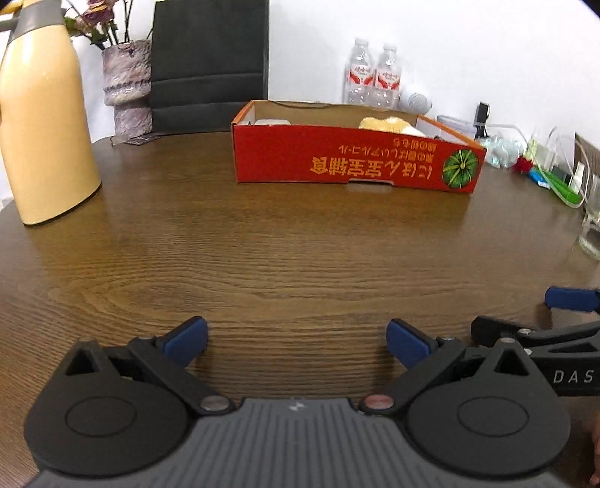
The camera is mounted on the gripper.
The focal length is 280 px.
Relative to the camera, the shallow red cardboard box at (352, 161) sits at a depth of 0.300 m.
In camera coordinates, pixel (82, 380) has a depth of 0.055 m.
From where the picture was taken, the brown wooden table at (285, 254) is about 0.213 m away.
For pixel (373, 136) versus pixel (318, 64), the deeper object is pixel (318, 64).
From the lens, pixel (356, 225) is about 0.251 m away.
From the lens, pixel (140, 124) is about 0.514 m away.
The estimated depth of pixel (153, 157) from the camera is 0.403 m.
